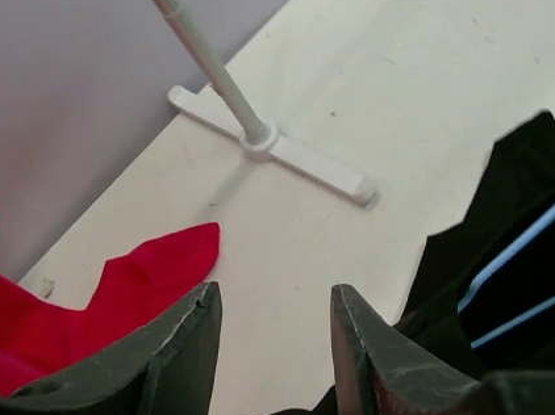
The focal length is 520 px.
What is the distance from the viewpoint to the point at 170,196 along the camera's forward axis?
0.74 meters

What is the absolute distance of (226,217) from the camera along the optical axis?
27.15 inches

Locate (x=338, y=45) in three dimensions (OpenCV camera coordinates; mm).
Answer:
(91, -239, 774)

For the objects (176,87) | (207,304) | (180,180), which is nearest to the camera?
(207,304)

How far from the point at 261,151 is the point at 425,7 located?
0.33 m

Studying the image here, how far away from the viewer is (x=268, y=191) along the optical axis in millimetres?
688

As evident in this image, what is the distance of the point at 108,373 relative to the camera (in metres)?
0.08

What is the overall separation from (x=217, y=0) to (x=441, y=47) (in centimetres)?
32.9

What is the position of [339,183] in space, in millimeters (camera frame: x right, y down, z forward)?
(77, -29, 636)

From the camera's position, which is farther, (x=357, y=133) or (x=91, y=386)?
(x=357, y=133)

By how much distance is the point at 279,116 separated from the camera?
29.31 inches

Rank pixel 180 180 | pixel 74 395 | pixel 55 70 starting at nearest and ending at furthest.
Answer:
pixel 74 395
pixel 55 70
pixel 180 180

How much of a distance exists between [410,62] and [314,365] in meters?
0.43

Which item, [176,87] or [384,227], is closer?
[384,227]

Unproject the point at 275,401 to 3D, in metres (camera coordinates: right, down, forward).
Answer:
(-0.002, 0.212, 0.553)

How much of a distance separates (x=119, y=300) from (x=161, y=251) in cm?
8.1

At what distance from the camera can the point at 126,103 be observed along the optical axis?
75.4 centimetres

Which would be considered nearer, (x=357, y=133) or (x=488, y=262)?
(x=488, y=262)

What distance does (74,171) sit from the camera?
2.450 feet

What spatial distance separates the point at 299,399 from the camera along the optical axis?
0.55 m

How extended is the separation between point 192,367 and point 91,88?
0.67m

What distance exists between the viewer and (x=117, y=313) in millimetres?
648

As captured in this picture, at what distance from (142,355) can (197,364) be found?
0.03 metres
